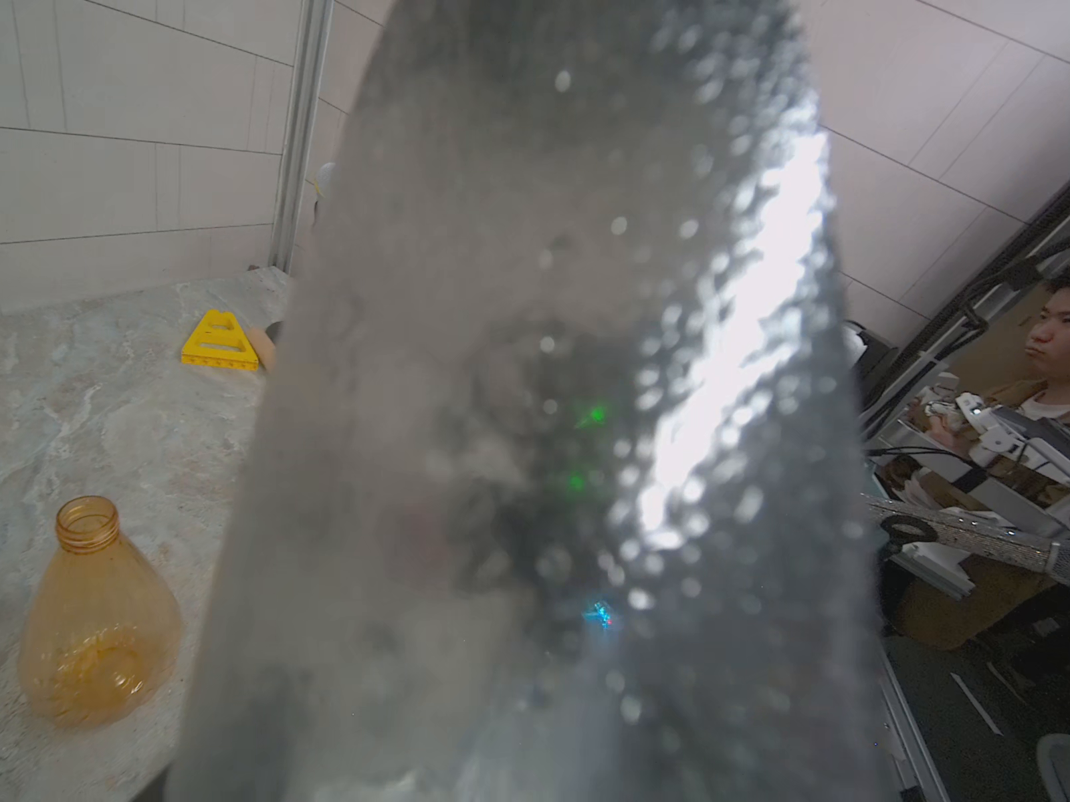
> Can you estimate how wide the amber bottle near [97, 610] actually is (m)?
0.110
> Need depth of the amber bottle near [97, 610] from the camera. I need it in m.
0.302
